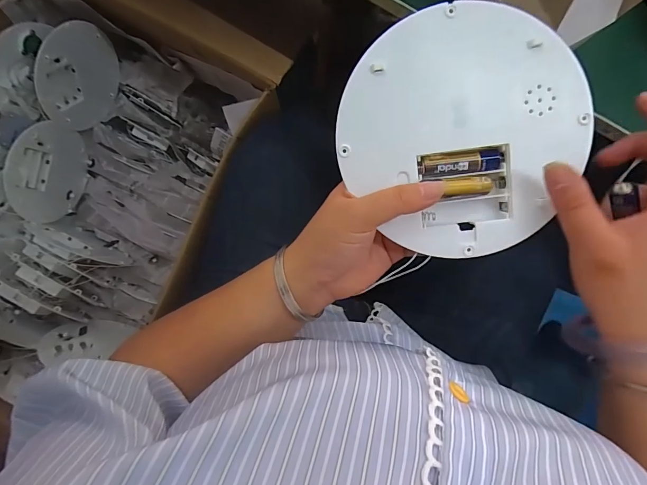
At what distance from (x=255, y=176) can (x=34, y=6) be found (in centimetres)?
38.7

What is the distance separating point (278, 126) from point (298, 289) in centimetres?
25.4

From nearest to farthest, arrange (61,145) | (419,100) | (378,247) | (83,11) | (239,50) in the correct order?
(419,100), (378,247), (239,50), (83,11), (61,145)

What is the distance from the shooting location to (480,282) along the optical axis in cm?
51.3

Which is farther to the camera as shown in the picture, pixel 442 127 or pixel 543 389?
pixel 543 389

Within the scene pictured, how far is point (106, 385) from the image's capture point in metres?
0.232

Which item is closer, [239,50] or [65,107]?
[239,50]

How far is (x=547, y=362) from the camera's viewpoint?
0.466m

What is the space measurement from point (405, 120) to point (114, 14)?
45.4cm

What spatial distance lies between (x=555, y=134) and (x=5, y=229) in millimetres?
702

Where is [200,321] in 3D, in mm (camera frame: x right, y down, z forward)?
(-90, 57, 269)

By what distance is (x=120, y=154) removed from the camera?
0.614 metres

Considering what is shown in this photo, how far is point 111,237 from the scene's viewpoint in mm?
628

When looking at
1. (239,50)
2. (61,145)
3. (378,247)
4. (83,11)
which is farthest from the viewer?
(61,145)

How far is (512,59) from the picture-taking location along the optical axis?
0.728 feet

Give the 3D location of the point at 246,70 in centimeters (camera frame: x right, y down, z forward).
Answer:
(-9.4, -20.9, 44.9)

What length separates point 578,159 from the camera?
0.227 meters

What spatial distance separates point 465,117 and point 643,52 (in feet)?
0.746

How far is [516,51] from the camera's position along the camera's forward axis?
0.724ft

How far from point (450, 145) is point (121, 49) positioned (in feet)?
1.886

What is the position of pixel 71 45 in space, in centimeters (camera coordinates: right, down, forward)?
(-34.2, -26.8, 50.2)

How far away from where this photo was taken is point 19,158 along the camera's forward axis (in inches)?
19.26
